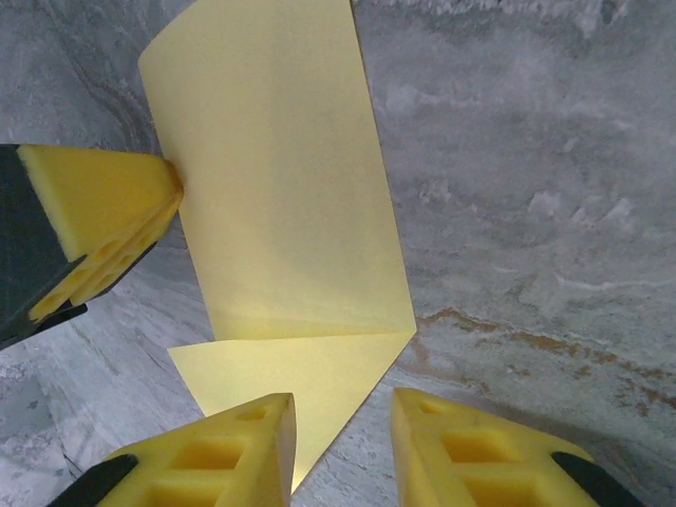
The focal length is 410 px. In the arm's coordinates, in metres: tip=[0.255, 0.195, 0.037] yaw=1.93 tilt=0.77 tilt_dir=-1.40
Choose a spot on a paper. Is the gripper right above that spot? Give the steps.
Paper: at (255, 83)
Going straight down, the gripper lands at: (404, 366)
Offset right in the image ≈ -0.052 m
Offset up in the image ≈ 0.073 m
Image right, in the arm's axes = (cos(yaw), sin(yaw)) = (cos(1.93), sin(1.93)) = (-0.352, 0.936)
Image up, in the arm's axes = (-sin(yaw), cos(yaw)) = (-0.936, -0.352)
Move = offset right · image right + offset up · image up = -0.052 · (-0.352, 0.936) + 0.073 · (-0.936, -0.352) = (-0.050, -0.074) m
New position = tip + move = (0.255, 0.195) + (-0.050, -0.074) = (0.205, 0.121) m
Length of the move = √((-0.050)² + (-0.074)²) = 0.089 m
Lined up (within 0.02 m)? 0.089 ≥ 0.02, so no
